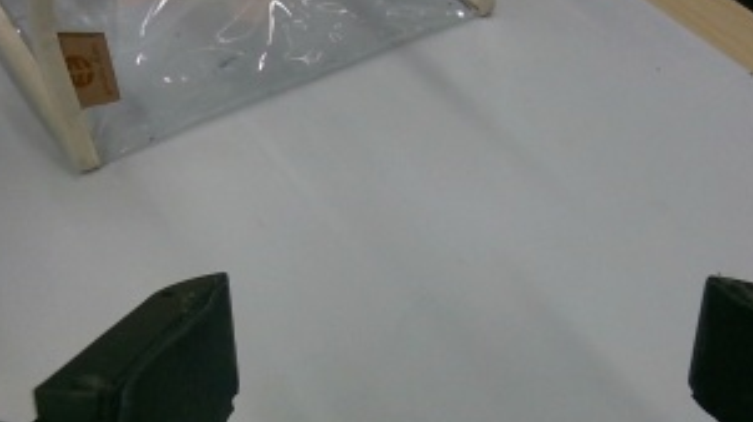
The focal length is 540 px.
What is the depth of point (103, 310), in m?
0.21
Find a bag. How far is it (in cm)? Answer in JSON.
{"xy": [138, 48], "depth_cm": 29.2}
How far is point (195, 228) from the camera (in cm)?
23.7
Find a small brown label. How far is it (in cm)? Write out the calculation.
Location: (83, 46)
Edge pixels: (80, 33), (98, 103)
Span in pixels = sqrt((98 - 80)^2 + (103 - 33)^2) = 72 px
Real span ≈ 2.9 cm
Distance from the camera = focal length * real span / span in pixels = 540 * 2.9 / 72 = 21.8 cm
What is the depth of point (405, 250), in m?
0.24
